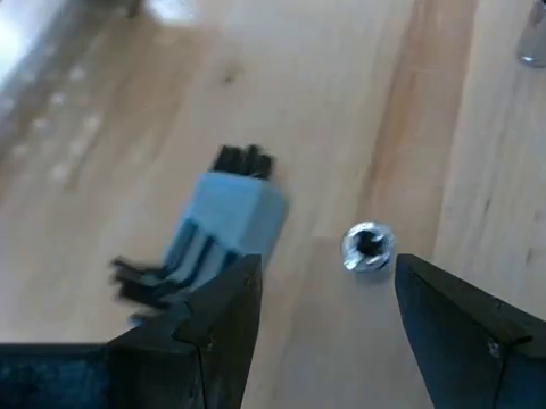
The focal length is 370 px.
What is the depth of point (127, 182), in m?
0.179
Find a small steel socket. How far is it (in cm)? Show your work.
Pixel: (366, 247)
Endpoints: (341, 247), (394, 247)
Apparent span = 394 - 341 = 53 px
Physical span ≈ 1.7 cm
Distance = focal length × physical span / apparent span = 370 × 1.7 / 53 = 11.9 cm
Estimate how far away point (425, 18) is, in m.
0.171
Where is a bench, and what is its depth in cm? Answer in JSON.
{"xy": [503, 149], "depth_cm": 13.9}
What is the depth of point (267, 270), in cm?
14.4
